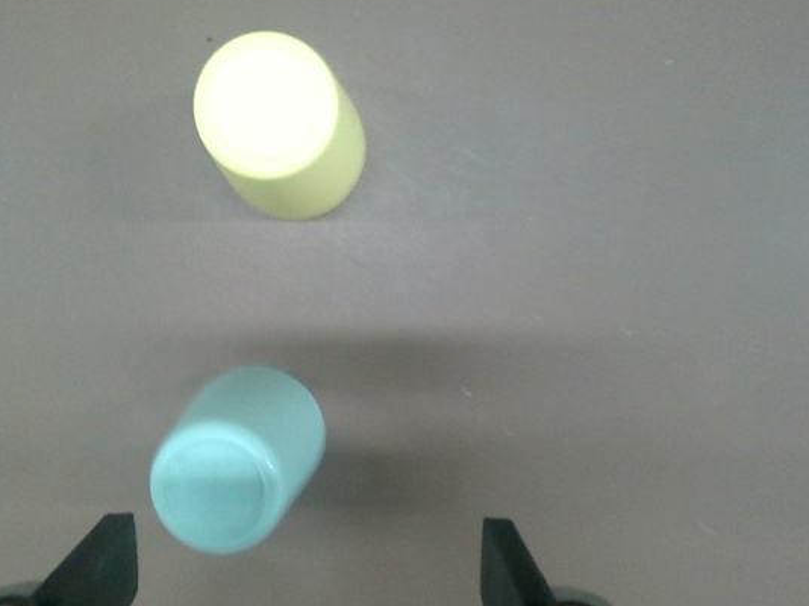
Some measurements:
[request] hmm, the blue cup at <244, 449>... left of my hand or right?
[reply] left
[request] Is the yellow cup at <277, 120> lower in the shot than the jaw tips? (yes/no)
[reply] no
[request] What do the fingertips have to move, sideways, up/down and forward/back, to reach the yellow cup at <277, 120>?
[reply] 1.7 cm left, then 12.7 cm up, then 7.3 cm forward
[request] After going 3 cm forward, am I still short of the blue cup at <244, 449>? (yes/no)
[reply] yes
